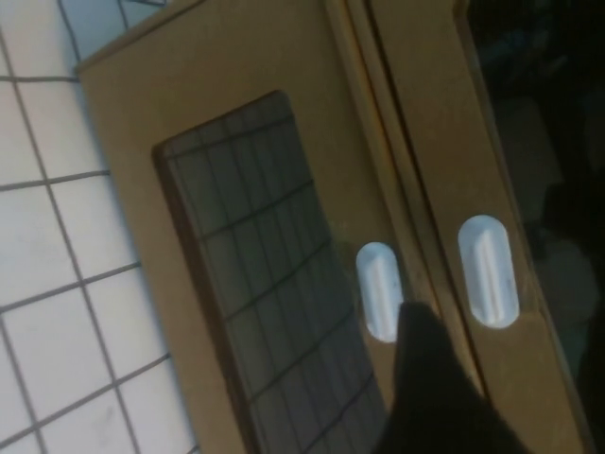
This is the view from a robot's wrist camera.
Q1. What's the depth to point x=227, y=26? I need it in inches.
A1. about 8.9 inches

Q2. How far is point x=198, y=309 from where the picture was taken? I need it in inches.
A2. about 10.6 inches

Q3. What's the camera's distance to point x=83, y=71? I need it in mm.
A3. about 278 millimetres

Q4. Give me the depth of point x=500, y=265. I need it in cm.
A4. about 19.1 centimetres

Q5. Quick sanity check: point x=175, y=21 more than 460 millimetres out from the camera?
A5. nope

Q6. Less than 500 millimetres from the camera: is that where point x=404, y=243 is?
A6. yep

